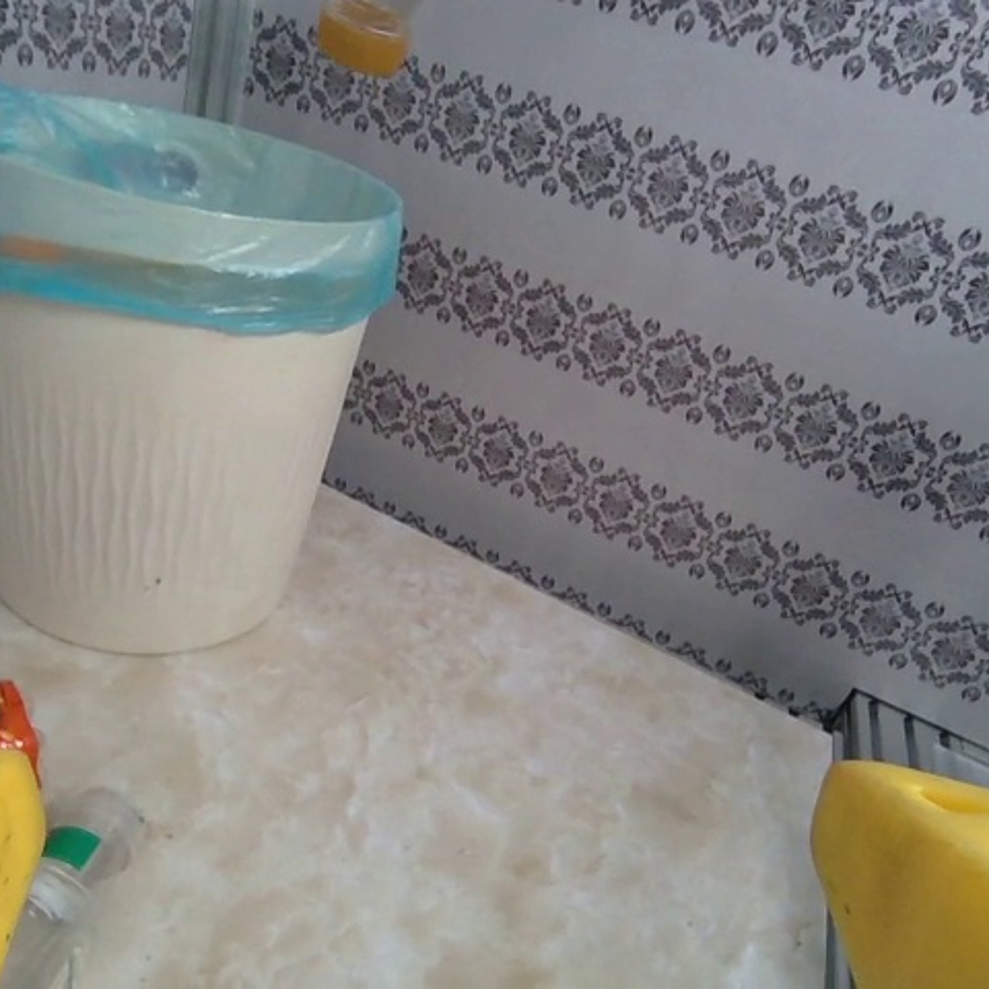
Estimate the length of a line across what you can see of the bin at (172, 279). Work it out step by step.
Actual size ≈ 37.3 cm
Opposite edges: (82, 643), (174, 114)
Size in pixels = √((174 − 82)² + (643 − 114)²) = 537 px
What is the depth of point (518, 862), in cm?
47.1
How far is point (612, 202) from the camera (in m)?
0.64
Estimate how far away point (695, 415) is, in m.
0.68
